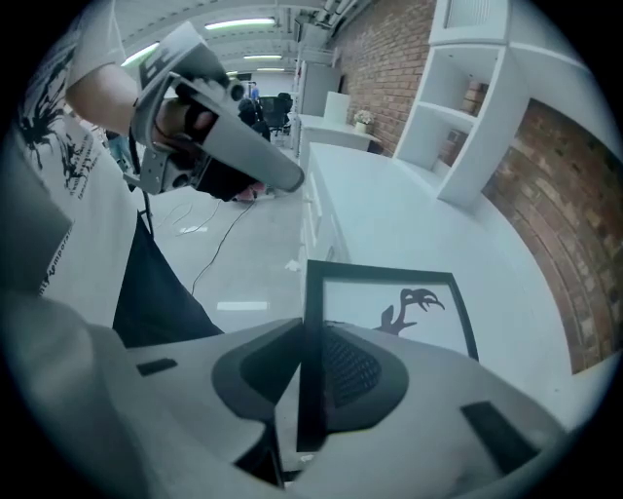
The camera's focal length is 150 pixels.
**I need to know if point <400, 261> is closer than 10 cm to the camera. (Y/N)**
N

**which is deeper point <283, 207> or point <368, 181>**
Point <283, 207>

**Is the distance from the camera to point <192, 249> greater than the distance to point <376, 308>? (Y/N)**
Y

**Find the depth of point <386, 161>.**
48.1 cm

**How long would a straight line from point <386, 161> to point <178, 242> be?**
146.2 cm

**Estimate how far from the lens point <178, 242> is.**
94.1 cm

